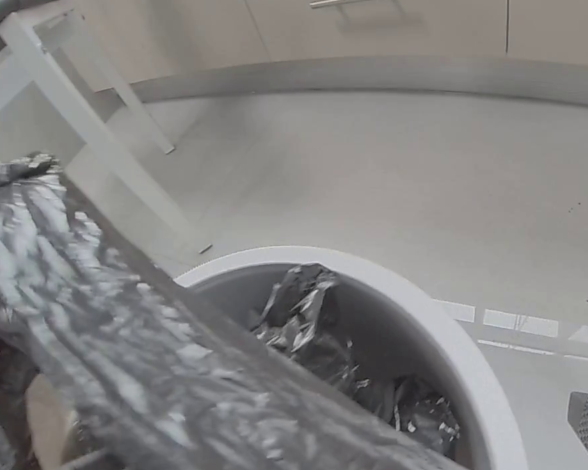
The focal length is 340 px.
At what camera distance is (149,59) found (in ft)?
2.756

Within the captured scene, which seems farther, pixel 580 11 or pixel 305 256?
pixel 580 11

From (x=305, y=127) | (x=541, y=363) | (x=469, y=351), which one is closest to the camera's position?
(x=469, y=351)

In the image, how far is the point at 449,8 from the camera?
40.8 cm

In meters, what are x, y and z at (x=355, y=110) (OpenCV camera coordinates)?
(0.113, -0.248, 0.658)

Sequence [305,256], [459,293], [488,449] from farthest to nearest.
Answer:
1. [459,293]
2. [305,256]
3. [488,449]

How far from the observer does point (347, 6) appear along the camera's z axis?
1.614 ft

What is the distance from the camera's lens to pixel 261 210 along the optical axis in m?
0.589

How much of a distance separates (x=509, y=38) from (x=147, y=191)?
564 millimetres

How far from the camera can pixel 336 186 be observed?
1.813 feet

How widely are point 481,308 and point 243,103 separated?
28.92 inches

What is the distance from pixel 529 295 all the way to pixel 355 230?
0.250 meters

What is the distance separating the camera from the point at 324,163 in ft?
1.957

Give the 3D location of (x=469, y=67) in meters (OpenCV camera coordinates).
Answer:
(0.294, -0.302, 0.516)

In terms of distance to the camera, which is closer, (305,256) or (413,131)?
(305,256)

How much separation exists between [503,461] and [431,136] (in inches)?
21.02

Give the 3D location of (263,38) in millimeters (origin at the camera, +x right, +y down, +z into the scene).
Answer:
(-76, -376, 630)

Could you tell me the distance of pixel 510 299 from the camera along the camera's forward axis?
0.337m

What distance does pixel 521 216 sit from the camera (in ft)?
1.267

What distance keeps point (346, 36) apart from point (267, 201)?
31.4 cm

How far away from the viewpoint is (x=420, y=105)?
596mm

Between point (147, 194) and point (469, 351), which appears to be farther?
point (147, 194)

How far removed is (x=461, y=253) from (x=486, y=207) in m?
0.084
